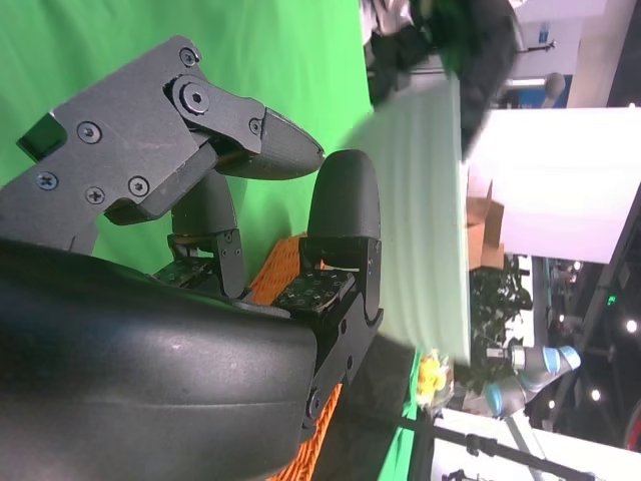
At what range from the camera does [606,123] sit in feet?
6.679

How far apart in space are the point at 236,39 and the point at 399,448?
891 millimetres

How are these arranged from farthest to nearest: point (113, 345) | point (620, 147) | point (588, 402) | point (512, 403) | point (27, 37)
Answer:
point (588, 402)
point (620, 147)
point (512, 403)
point (27, 37)
point (113, 345)

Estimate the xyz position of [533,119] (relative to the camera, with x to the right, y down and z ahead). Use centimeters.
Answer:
(114.3, -65.9, 212.2)

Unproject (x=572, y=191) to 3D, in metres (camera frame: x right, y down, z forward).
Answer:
(1.473, -0.285, 2.300)

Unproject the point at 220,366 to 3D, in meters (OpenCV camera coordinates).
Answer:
(-0.022, 0.027, 0.082)

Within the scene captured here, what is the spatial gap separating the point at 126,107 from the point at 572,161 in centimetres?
259.1

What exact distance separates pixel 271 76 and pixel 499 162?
2190 mm

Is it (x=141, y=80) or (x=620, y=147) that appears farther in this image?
(x=620, y=147)

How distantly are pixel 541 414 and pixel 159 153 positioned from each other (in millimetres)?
6308

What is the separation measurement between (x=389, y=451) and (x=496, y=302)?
12.963ft

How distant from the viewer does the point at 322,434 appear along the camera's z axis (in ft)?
1.437

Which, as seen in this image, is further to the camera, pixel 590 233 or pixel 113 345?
pixel 590 233

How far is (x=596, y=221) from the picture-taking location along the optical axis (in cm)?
238.3

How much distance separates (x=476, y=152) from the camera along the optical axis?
2.304 metres

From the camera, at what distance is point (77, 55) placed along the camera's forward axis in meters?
0.220

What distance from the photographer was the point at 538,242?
256.6cm

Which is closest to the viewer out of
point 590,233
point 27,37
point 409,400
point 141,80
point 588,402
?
point 141,80

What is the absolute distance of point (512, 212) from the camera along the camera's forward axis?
97.76 inches

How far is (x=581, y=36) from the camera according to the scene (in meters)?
4.022

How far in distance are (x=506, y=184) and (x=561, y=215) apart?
41.3 cm

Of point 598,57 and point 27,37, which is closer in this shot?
point 27,37

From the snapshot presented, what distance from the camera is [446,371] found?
1111 mm
